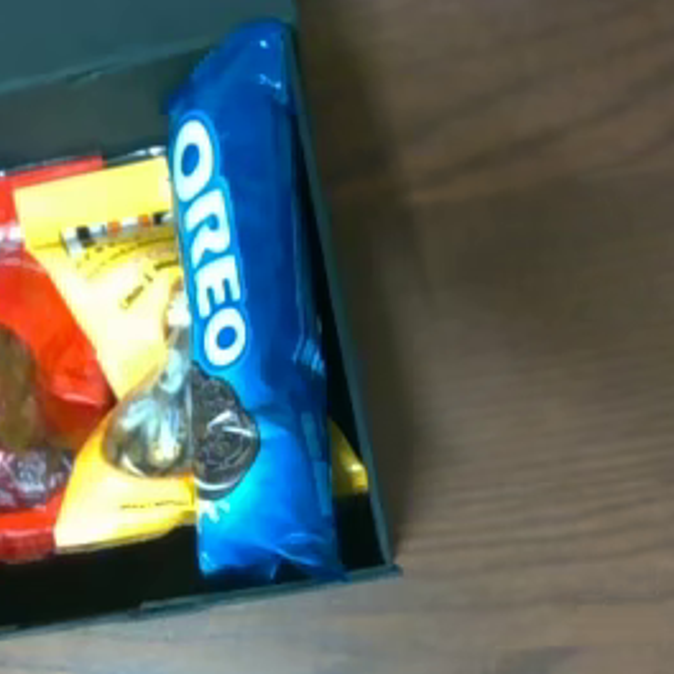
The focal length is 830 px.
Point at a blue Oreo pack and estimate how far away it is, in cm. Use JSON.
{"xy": [236, 179], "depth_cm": 25.7}
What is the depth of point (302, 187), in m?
0.267
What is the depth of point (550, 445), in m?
0.316
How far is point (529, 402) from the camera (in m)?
0.319
